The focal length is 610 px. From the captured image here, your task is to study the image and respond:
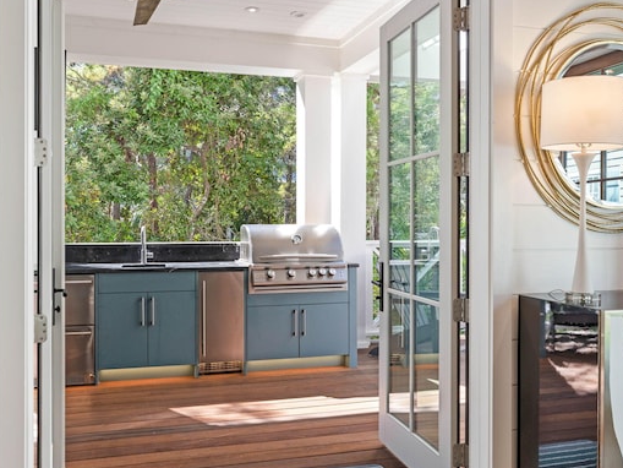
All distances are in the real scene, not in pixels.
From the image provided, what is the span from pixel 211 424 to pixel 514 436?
193 centimetres

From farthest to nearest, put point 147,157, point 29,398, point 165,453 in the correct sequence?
point 147,157 > point 165,453 > point 29,398

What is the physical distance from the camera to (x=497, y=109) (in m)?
2.34

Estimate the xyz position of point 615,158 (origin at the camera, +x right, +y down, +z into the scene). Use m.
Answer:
(1.24, -0.31, 2.54)

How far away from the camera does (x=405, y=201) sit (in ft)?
9.92

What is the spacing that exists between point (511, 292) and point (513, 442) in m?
0.58

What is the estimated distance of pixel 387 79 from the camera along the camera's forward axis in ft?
10.6

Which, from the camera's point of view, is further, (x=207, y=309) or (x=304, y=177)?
(x=304, y=177)

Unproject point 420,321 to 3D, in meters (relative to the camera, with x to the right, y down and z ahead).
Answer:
(0.51, 0.41, 2.90)

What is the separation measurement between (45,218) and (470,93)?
178 cm

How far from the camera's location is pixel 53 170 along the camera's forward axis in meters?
2.78

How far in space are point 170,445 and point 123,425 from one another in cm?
48

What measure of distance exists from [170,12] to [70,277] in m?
2.19

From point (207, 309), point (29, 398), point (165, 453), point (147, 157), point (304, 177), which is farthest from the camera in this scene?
point (147, 157)

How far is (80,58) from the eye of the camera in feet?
16.1

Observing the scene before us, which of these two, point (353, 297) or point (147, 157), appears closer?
point (353, 297)

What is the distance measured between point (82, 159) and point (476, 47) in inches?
223

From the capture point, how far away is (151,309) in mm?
4547

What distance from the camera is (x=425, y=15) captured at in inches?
112

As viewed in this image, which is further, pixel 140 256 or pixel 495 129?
pixel 140 256

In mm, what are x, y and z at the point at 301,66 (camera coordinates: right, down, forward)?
(-89, -1505, 5479)

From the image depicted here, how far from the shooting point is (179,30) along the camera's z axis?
509 cm

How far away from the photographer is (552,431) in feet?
7.19
